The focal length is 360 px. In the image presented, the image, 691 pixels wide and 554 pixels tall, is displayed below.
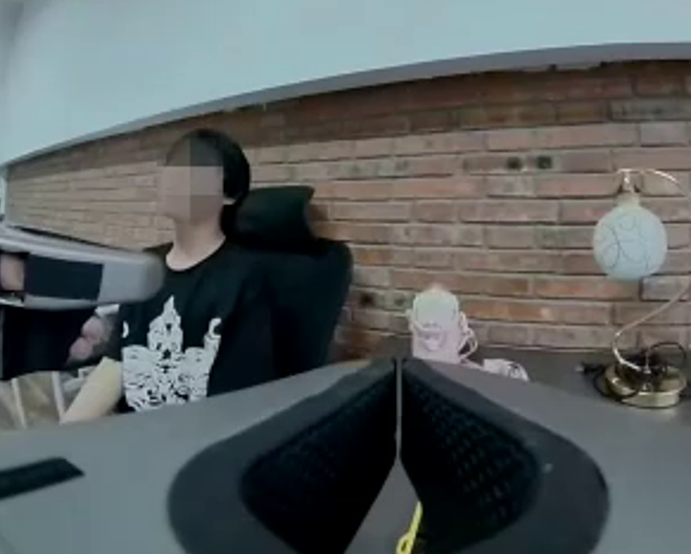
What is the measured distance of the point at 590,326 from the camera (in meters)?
0.71

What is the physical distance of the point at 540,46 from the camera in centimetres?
53.6

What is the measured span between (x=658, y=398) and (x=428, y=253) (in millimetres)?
576

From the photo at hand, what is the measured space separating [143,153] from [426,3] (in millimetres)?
1319

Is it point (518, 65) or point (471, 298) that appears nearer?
point (518, 65)

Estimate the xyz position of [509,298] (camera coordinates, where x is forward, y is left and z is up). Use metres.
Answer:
(0.792, -0.376, -0.062)

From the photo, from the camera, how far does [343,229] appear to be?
38.64 inches

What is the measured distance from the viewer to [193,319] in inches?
32.33

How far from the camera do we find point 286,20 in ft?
2.68

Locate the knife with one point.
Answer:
[409, 536]

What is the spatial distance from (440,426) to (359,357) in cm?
93.4

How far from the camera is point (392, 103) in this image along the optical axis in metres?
0.85

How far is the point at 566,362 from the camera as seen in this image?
69.0 cm

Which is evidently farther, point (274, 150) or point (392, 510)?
point (274, 150)

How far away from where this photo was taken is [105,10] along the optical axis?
1.33 m

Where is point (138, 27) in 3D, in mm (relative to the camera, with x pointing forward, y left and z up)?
(1176, 907, 954)

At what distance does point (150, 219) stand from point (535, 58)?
1489mm
